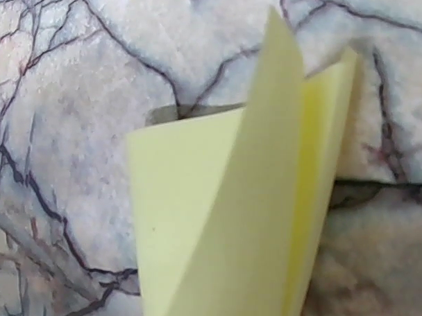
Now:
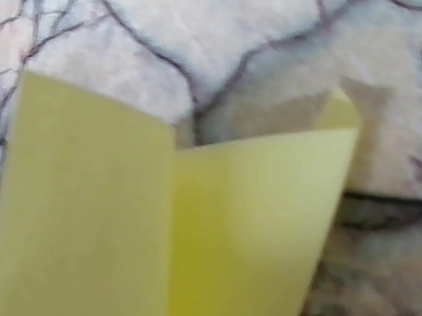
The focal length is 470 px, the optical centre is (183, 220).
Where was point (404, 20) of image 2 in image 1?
[358, 27]
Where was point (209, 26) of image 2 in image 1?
[191, 38]
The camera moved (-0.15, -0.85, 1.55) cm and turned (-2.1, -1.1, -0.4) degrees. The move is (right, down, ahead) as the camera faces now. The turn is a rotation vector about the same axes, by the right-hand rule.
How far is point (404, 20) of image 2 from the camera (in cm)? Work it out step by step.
In image 1: (358, 27)
Lens distortion: too large to triangulate
Depth by eye ≈ 8.3 cm
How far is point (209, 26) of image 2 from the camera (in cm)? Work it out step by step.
In image 1: (191, 38)
Lens distortion: too large to triangulate
Depth by eye ≈ 12.1 cm
